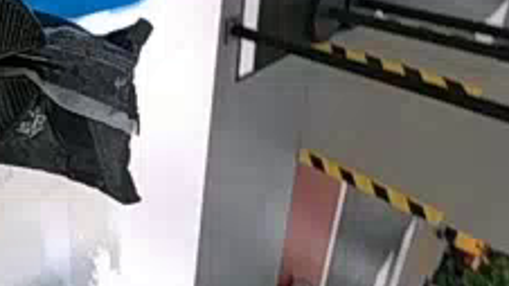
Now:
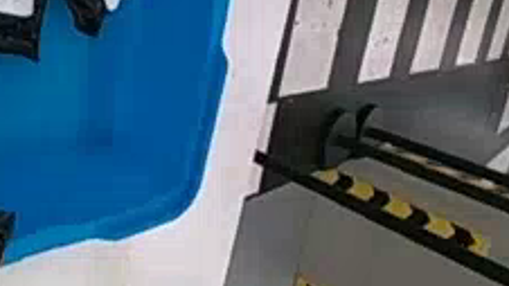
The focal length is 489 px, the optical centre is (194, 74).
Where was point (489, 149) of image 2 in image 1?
[480, 12]
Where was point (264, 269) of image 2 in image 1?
[267, 144]
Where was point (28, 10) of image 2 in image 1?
out of view
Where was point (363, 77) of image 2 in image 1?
out of view
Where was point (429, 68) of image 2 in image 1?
out of view
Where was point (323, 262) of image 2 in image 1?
[323, 132]
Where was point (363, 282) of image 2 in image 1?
[362, 145]
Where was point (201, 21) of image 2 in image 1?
out of view
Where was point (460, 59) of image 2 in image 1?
out of view
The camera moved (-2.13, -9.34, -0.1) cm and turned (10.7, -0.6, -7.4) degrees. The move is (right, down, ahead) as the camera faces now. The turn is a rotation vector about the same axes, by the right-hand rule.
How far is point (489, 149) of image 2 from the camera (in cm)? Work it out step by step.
Match in image 1: (480, 12)
Lens distortion: small
Without the rotation = (480, 12) rotated by (-10.7, 0.6, 7.4) degrees = (487, 141)
Parallax in y = 141 - 149 = -8 px, too small to triangulate
Depth ≈ 577.3 cm
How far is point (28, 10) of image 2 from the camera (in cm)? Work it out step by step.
Match in image 1: out of view, so can't triangulate
Depth ≈ 27.1 cm
